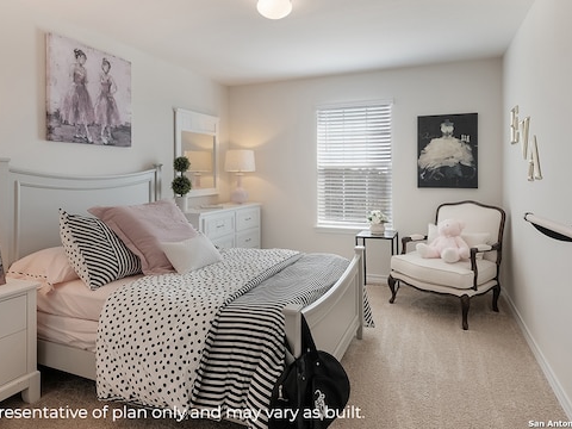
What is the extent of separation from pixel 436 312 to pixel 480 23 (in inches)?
95.5

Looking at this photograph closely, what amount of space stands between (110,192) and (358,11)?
241 cm

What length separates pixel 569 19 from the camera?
6.63 ft

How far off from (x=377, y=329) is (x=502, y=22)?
8.51 feet

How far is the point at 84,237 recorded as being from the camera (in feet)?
8.20

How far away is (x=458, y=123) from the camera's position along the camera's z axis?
430 cm

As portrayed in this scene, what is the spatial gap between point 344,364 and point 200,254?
1.19m

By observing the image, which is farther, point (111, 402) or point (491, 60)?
point (491, 60)

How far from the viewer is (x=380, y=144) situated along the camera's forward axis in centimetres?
470

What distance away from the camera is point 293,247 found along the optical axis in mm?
5148

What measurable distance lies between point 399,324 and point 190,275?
6.10 ft

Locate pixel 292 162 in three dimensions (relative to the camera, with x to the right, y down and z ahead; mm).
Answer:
(81, -638, 5082)

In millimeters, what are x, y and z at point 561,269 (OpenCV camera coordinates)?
(1443, 290, 2156)

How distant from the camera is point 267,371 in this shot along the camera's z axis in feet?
5.73

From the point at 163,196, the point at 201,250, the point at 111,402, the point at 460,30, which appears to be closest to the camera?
the point at 111,402

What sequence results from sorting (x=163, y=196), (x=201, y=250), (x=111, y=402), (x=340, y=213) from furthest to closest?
1. (x=340, y=213)
2. (x=163, y=196)
3. (x=201, y=250)
4. (x=111, y=402)

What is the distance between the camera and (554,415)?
2086 mm

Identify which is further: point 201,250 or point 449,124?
point 449,124

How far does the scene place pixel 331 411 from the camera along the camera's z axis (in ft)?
5.98

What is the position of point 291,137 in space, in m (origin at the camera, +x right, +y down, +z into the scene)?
(0.07, -0.94, 5.07)

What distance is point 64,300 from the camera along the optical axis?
2367mm

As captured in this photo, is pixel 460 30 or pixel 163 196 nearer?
pixel 460 30

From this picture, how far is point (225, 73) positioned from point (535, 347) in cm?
392
